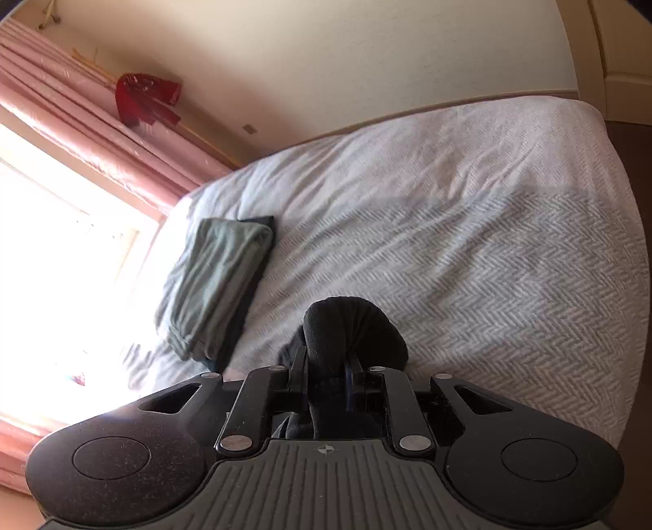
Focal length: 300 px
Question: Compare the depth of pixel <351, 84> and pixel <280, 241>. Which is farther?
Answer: Pixel <351, 84>.

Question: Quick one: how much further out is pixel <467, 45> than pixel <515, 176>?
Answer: ~52.4 centimetres.

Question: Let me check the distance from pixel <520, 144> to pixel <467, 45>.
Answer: ~96.1 centimetres.

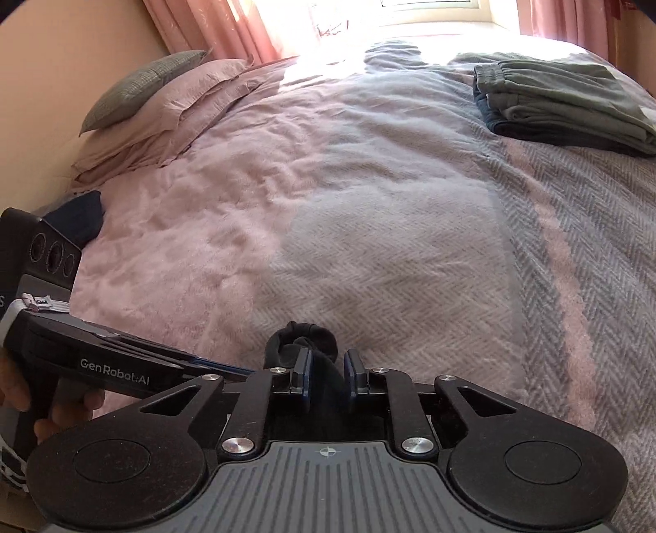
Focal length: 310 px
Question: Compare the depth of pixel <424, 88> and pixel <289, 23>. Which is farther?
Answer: Pixel <289, 23>.

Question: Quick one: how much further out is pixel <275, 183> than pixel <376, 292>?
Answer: ~15.2 centimetres.

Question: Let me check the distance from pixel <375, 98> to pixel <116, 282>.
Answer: ~52.6 centimetres.

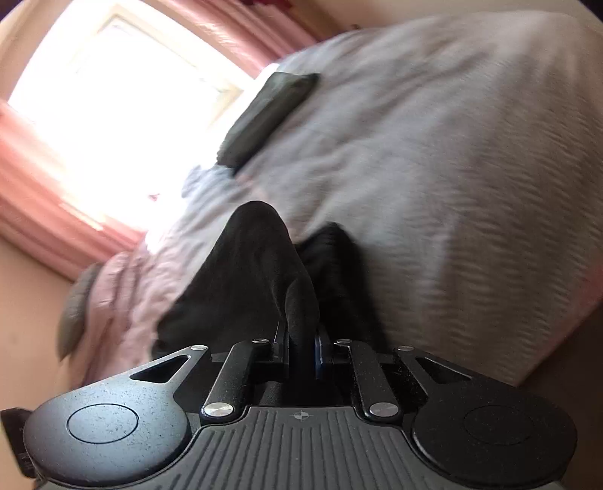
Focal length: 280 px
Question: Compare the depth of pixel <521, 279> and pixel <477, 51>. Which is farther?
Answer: Pixel <477, 51>.

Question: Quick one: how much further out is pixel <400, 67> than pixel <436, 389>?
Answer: ~25.5 centimetres.

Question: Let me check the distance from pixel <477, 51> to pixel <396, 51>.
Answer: ~17.5 centimetres.

